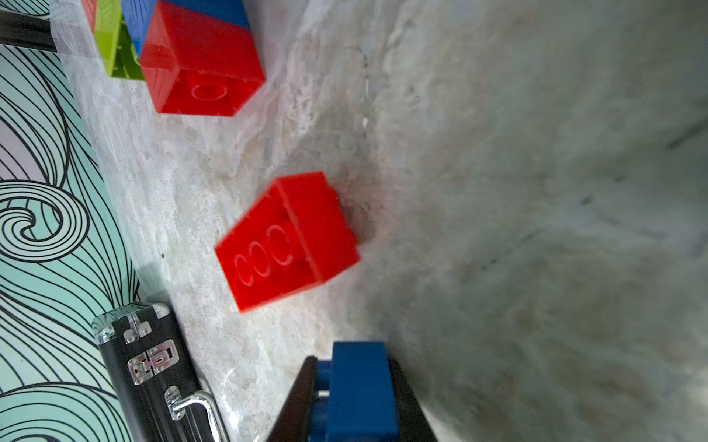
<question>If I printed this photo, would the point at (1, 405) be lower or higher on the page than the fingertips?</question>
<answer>lower</answer>
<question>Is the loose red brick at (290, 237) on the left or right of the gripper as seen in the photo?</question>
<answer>left</answer>
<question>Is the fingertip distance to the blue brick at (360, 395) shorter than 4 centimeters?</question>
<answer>yes</answer>
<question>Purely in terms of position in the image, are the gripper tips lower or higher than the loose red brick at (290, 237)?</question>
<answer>lower</answer>
